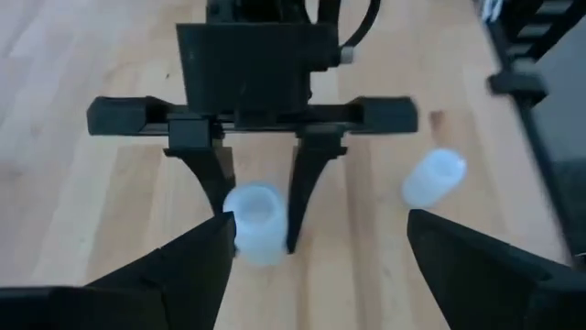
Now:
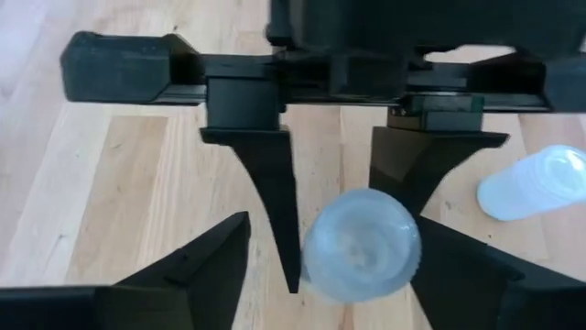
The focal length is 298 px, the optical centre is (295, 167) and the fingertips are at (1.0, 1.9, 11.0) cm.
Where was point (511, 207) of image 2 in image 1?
[420, 197]
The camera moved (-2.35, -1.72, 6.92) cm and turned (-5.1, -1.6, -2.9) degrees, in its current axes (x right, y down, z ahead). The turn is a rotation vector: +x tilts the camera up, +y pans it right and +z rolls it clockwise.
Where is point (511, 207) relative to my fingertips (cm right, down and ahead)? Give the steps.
Same point in image 1: (420, 197)
Lens distortion: small
Without the rotation = (420, 197) rotated by (5.1, 1.6, 2.9) degrees = (428, 177)
Shift in x = 428 - 511 = -83 px
Pixels from centre = 428 - 295 = 133 px
Depth = (focal length * move right - pixels from centre * move ahead) / shift = (298 * (-2.35) - 133 * 6.92) / (-83) = (-700.3 - 920.36) / (-83) = -1620.66 / (-83) = 19.5 cm
Right of the camera ≈ 14.4 cm
Down from the camera ≈ 2.6 cm
Offset = (right, down, depth) - fingertips = (14.4, 2.6, 19.5) - (1.0, 1.9, 11.0) = (13.4, 0.7, 8.5) cm
Between the fingers? no
